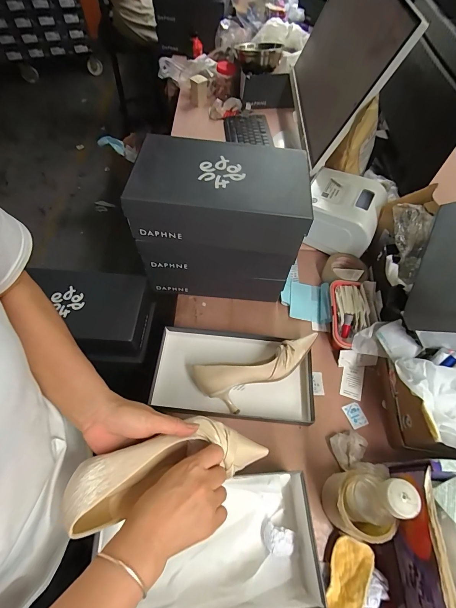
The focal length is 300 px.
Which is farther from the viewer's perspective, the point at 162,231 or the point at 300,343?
the point at 300,343

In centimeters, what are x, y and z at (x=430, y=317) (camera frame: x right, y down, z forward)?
(31.8, 2.1, 47.6)

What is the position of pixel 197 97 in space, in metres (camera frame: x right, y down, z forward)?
(-0.108, -0.733, 1.073)

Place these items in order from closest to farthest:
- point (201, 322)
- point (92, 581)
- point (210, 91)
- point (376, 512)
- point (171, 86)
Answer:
1. point (92, 581)
2. point (376, 512)
3. point (201, 322)
4. point (210, 91)
5. point (171, 86)

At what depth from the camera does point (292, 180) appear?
1.664 feet

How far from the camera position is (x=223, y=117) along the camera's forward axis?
1.055 metres

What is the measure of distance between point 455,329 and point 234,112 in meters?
0.973

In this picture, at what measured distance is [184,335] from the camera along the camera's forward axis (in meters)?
0.638

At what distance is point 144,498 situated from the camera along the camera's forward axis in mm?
310

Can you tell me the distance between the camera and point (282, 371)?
54.5cm

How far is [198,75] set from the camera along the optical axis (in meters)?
1.020

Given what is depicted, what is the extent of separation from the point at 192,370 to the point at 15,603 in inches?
14.23

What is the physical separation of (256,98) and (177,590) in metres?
1.297

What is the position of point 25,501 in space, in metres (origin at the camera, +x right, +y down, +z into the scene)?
(-0.195, 0.191, 0.292)

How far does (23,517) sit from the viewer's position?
0.969 feet

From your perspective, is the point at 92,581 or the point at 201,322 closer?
the point at 92,581

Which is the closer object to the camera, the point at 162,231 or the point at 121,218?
the point at 162,231

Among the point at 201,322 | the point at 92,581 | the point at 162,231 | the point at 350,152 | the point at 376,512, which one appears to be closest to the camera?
the point at 92,581

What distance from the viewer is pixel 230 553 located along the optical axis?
45.2 cm

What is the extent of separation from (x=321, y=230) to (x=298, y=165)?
0.803ft

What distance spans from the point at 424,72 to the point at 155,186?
0.658m

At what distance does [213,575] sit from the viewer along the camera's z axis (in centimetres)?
43.7

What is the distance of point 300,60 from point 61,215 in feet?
4.505
